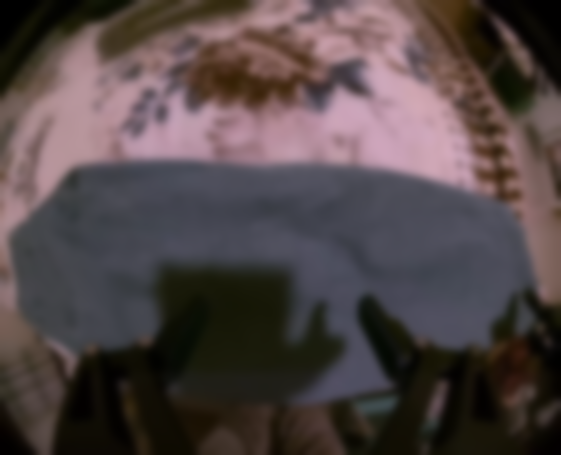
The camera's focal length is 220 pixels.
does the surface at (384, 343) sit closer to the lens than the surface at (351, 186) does Yes.
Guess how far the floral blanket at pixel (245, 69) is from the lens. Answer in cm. It's about 16 centimetres away.
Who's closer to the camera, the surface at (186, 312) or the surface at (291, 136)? The surface at (186, 312) is closest.
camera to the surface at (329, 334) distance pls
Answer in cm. I'd estimate 15 centimetres.
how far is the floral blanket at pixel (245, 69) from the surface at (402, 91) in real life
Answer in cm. Close to 16 centimetres.
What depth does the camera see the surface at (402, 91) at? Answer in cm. 16 centimetres, roughly.
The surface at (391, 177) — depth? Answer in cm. It's roughly 16 centimetres from the lens.
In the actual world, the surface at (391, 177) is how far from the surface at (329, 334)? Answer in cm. ~13 centimetres
